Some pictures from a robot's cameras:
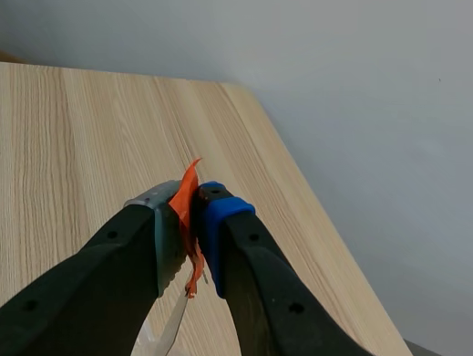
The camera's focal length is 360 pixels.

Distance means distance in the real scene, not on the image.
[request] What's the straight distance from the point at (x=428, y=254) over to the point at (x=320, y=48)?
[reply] 0.684 m
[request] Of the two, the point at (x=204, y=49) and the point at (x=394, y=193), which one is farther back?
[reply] The point at (x=394, y=193)
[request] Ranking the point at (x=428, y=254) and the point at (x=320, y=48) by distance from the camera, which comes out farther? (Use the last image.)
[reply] The point at (x=428, y=254)
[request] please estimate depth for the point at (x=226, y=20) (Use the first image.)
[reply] 0.730 m
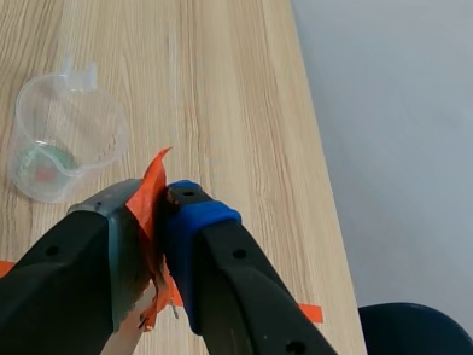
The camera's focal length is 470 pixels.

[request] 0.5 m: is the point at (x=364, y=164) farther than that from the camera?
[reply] Yes
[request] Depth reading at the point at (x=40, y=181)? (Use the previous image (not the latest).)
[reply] 0.467 m
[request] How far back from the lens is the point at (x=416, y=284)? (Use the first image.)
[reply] 1.129 m
